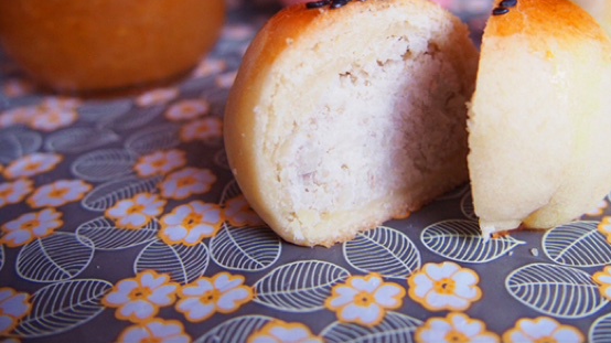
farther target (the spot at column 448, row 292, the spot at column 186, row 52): The spot at column 186, row 52.
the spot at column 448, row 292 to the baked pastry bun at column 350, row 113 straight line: 4.2 cm.
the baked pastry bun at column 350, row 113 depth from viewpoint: 20.4 cm.
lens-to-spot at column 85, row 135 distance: 24.8 cm.
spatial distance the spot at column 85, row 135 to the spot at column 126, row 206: 3.8 cm.
